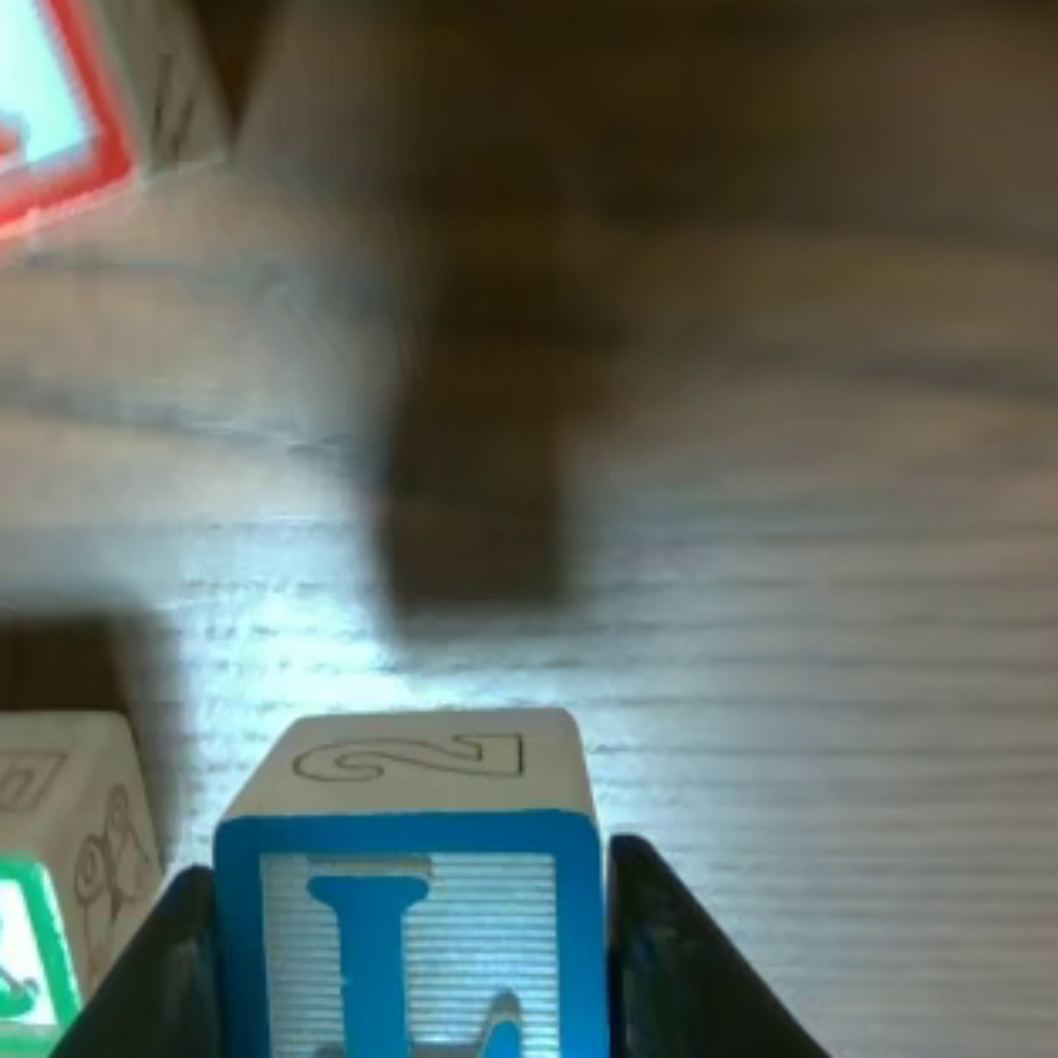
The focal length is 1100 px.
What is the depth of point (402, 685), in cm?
14.0
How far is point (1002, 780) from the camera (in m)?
0.136
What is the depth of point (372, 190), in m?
0.117
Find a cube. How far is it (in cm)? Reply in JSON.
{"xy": [406, 837], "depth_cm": 7.9}
